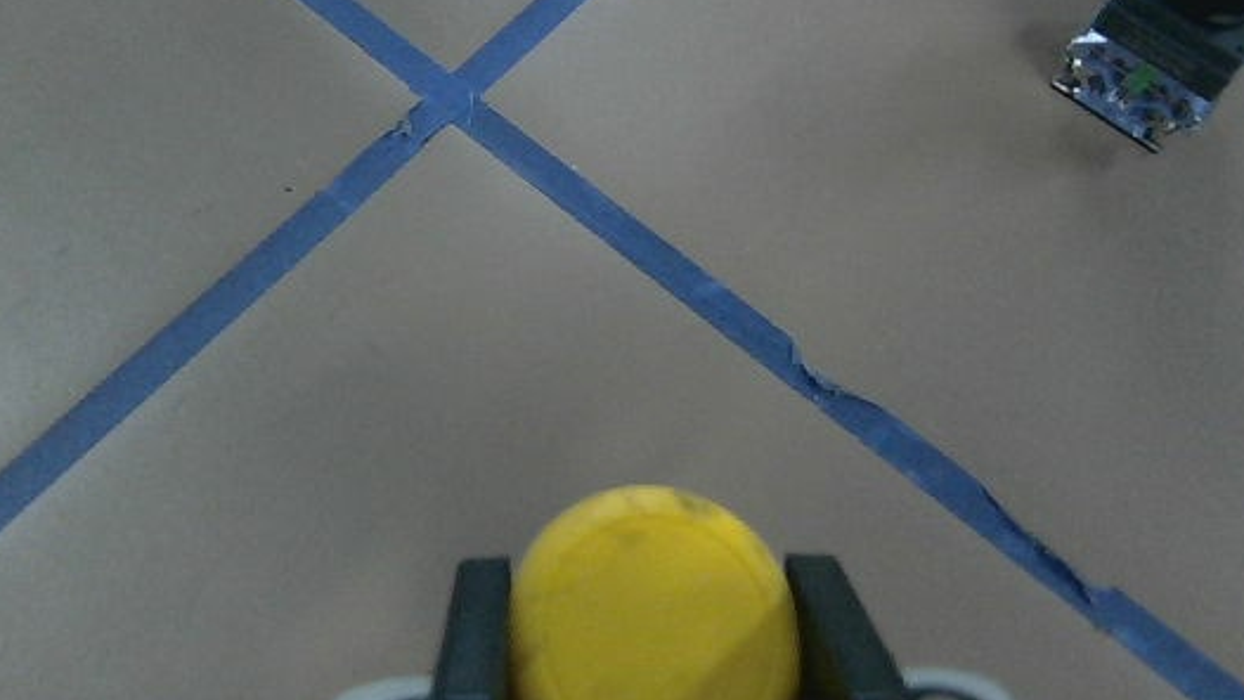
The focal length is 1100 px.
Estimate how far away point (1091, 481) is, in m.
0.244
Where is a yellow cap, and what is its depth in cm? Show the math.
Position in the image: (651, 604)
Opposite edges: (514, 642), (795, 642)
Size in pixels = 795 − 514 = 281 px
Real size ≈ 3.4 cm
Distance from the camera = focal length × real size ÷ size in pixels = 1100 × 3.4 ÷ 281 = 13.3 cm
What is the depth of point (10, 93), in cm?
27.7
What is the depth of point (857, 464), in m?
0.244
